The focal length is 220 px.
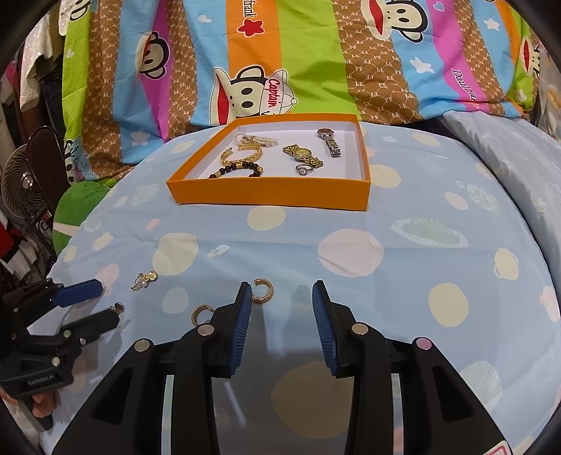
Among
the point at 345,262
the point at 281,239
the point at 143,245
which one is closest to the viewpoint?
the point at 345,262

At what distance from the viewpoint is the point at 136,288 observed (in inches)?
6.33

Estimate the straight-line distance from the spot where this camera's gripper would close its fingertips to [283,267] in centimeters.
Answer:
3.0

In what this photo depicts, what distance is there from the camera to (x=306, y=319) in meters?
0.127

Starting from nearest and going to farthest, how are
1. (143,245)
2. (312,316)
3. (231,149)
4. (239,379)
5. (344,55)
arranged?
(239,379), (312,316), (143,245), (231,149), (344,55)

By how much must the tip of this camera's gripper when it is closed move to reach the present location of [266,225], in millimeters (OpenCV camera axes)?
(-14, -45, 58)

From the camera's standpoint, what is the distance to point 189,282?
159 millimetres

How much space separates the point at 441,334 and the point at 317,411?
0.289ft

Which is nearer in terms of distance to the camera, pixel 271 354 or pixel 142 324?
pixel 271 354

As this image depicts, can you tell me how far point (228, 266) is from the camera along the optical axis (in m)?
0.163

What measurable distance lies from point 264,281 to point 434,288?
12.2 centimetres

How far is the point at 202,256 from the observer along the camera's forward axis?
0.175 metres

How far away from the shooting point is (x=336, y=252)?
0.158 meters

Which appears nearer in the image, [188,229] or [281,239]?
[281,239]

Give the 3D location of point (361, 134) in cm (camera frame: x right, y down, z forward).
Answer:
(9.7, -12.3, 23.1)

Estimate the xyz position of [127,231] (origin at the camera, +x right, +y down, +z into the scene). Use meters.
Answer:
(-0.192, -0.006, 0.222)

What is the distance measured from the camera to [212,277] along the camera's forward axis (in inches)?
6.29

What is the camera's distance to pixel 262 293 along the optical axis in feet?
0.473

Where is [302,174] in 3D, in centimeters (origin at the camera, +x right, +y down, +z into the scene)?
(2.3, -6.8, 23.4)

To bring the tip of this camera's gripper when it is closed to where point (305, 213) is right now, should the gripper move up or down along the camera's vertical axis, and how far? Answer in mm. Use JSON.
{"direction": "up", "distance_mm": 56}

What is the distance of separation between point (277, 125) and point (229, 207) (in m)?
0.205

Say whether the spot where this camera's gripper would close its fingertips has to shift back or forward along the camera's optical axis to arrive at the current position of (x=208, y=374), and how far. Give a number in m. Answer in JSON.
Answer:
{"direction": "back", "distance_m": 0.070}

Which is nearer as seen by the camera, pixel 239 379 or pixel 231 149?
pixel 239 379

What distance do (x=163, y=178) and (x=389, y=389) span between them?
1.174 ft

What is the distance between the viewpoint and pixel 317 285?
11.5 centimetres

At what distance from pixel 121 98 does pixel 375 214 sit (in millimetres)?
680

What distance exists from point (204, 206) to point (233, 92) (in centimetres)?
36.1
